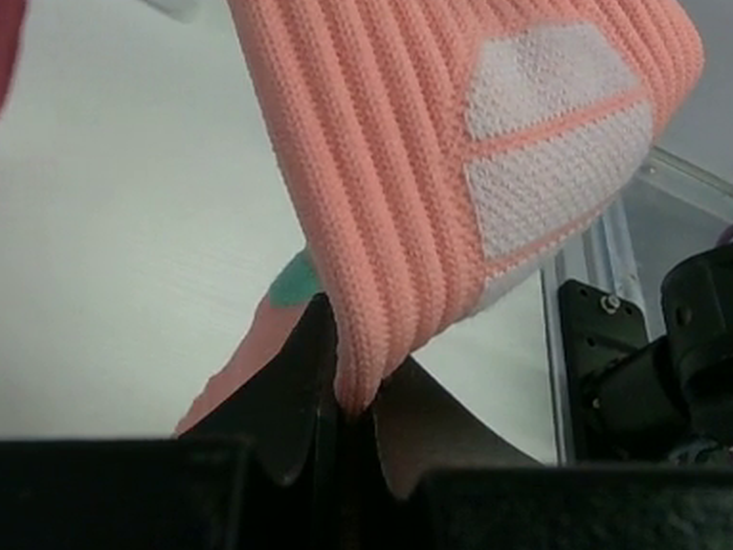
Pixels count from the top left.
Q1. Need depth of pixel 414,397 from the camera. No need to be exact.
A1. approx. 9 cm

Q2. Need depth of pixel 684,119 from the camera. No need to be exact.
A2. approx. 68 cm

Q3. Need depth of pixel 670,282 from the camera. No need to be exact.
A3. approx. 41 cm

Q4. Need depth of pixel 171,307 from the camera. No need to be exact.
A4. approx. 38 cm

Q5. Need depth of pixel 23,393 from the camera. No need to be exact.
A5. approx. 32 cm

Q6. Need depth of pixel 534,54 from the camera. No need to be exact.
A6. approx. 10 cm

